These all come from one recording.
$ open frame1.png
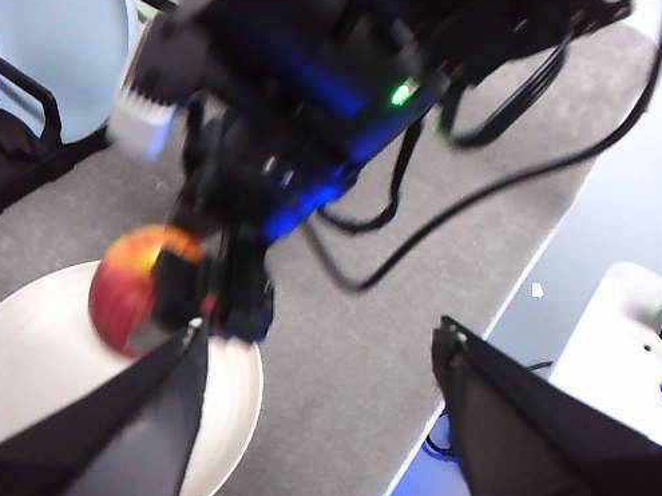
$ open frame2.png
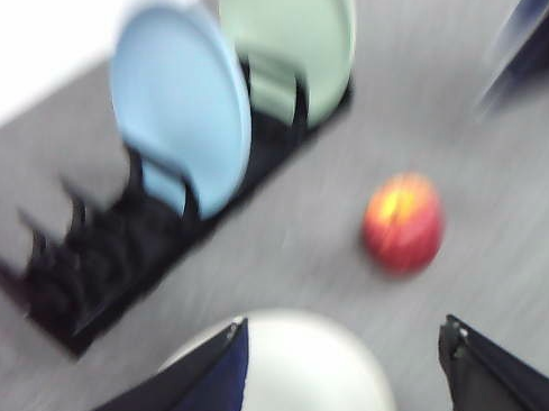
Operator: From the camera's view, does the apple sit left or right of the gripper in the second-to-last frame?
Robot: Left.
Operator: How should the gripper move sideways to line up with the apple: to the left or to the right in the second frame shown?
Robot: Right.
